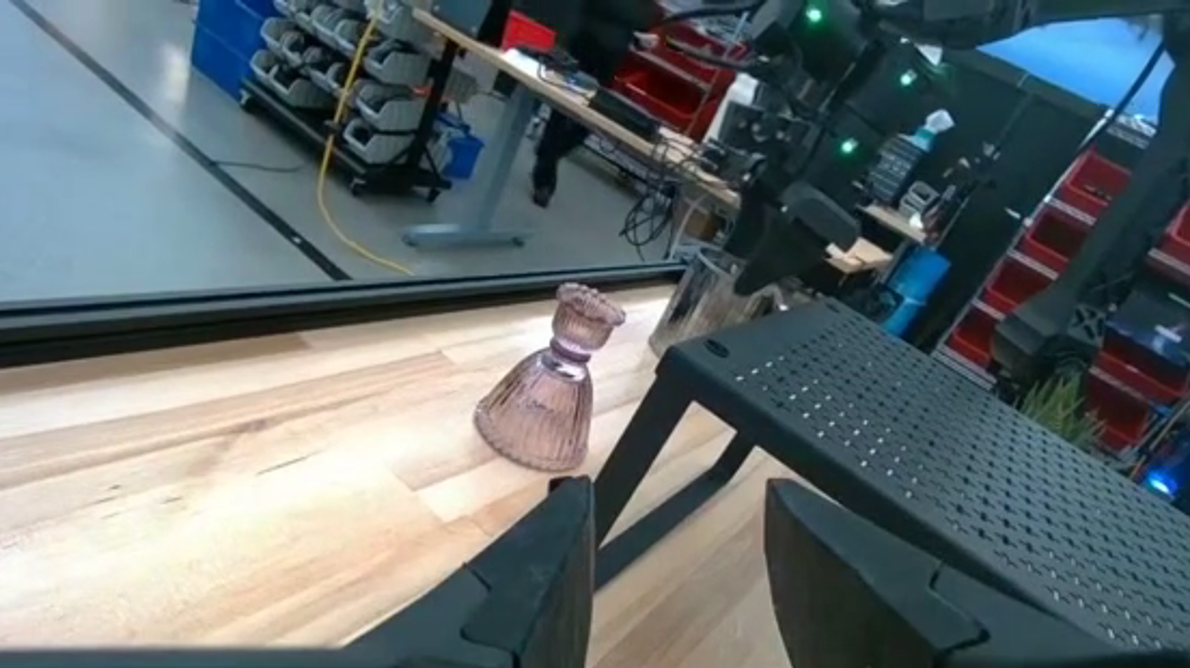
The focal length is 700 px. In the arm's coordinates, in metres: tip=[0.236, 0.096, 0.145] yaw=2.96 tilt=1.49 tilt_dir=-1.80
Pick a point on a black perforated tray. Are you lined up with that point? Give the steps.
Black perforated tray: at (923, 453)
Going straight down, the gripper lands: below the image
Error right in the image ≈ 0.118 m
Error up in the image ≈ 0.128 m
Image right, in the arm's axes = (cos(yaw), sin(yaw)) = (cos(2.96), sin(2.96)) = (-0.984, 0.181)
Image up, in the arm's axes = (-sin(yaw), cos(yaw)) = (-0.181, -0.984)
Move = error right × image right + error up × image up = 0.118 × (-0.984, 0.181) + 0.128 × (-0.181, -0.984) = (-0.139, -0.105) m
Target = tip + move = (0.236, 0.096) + (-0.139, -0.105) = (0.097, -0.009) m
Distance to move = √((-0.139)² + (-0.105)²) = 0.174 m
Lined up (within 0.02 m)? 0.174 ≥ 0.02, so no
